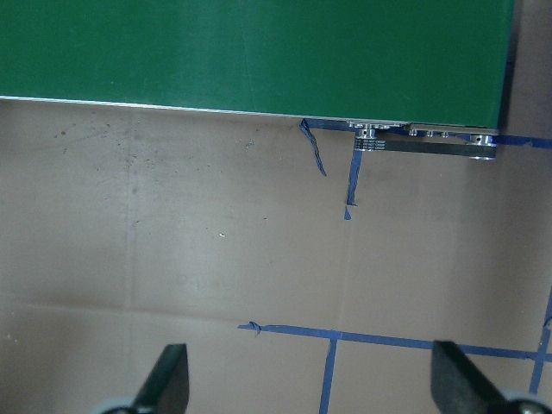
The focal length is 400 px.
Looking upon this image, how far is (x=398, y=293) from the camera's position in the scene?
457mm

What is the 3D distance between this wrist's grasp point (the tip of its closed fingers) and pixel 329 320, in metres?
0.319

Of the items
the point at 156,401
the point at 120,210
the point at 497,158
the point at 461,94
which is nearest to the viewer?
the point at 156,401

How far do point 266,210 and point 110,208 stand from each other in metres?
0.179

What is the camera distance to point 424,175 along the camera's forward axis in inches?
17.14

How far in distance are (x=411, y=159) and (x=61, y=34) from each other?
0.365 metres

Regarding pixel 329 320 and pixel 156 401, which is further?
pixel 329 320

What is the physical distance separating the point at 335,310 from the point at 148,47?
338 mm

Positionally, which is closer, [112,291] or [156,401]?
[156,401]

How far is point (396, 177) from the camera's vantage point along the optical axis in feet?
1.435

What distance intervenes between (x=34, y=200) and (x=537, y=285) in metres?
0.582

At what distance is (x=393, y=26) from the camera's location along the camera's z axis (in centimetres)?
34.9

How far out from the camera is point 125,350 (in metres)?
0.488

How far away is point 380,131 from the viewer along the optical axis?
385 mm

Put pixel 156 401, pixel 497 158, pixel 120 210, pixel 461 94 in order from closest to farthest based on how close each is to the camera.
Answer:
1. pixel 156 401
2. pixel 461 94
3. pixel 497 158
4. pixel 120 210

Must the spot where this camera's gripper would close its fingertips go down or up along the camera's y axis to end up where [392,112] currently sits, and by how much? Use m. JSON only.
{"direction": "up", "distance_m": 0.142}

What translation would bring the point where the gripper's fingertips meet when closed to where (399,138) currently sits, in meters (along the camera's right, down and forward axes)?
(0.104, -0.123, 0.221)

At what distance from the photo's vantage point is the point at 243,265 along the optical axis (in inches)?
18.23

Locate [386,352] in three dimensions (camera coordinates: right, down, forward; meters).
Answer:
(0.127, 0.170, 0.469)

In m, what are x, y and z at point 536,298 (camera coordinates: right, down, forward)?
(0.290, 0.103, 0.449)

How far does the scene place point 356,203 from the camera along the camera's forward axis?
0.444 metres

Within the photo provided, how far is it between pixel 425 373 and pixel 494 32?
0.369 metres

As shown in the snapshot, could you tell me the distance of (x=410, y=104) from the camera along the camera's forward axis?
0.356 metres

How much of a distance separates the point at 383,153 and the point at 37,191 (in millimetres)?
395

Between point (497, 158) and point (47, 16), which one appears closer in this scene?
point (47, 16)

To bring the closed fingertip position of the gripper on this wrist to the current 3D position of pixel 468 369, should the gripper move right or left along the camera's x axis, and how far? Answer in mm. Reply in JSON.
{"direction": "right", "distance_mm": 46}

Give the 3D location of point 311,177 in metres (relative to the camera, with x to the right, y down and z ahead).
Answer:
(0.038, -0.033, 0.443)
